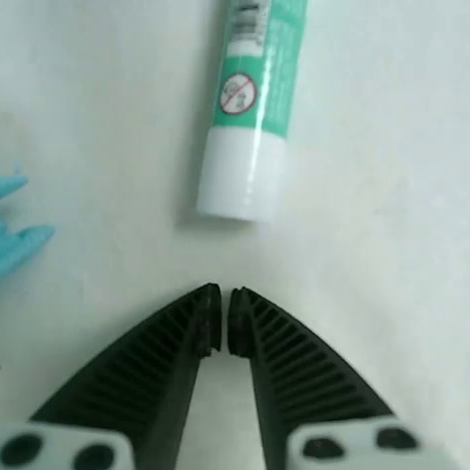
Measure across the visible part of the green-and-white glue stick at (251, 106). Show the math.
Actual span ≈ 2.3 cm
Edges: (215, 100), (291, 114)
Span in the image = √((291 − 215)² + (114 − 100)²) = 77 px
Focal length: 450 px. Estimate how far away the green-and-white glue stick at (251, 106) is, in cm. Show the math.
Depth = focal length × actual span / span in the image = 450 × 2.3 / 77 = 13.4 cm
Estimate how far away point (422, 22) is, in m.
0.136
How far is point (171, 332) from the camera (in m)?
0.112
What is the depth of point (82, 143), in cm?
14.6
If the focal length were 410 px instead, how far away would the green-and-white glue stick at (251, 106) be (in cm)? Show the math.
Depth = focal length × actual span / span in the image = 410 × 2.3 / 77 = 12.2 cm
